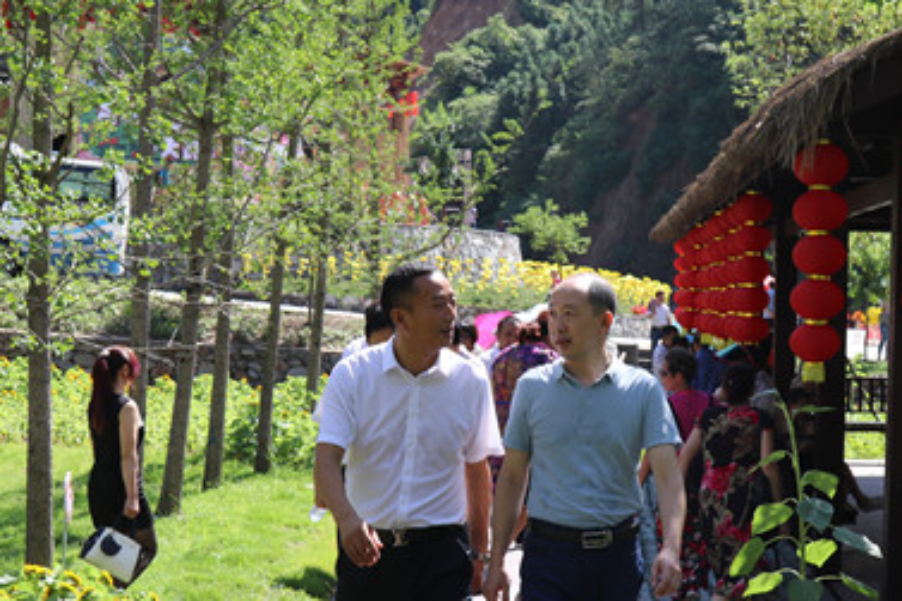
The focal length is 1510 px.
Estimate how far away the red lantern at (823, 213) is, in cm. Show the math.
Endpoints: (792, 211), (847, 211)
Real size ≈ 31.5 cm
Size in pixels = 847 - 792 = 55 px
Depth = focal length × real size / size in pixels = 1510 × 31.5 / 55 = 864.8 cm
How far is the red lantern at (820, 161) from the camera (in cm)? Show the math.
Endpoints: (792, 164), (848, 164)
Real size ≈ 31.4 cm
Size in pixels = 848 - 792 = 56 px
Depth = focal length × real size / size in pixels = 1510 × 31.4 / 56 = 846.7 cm
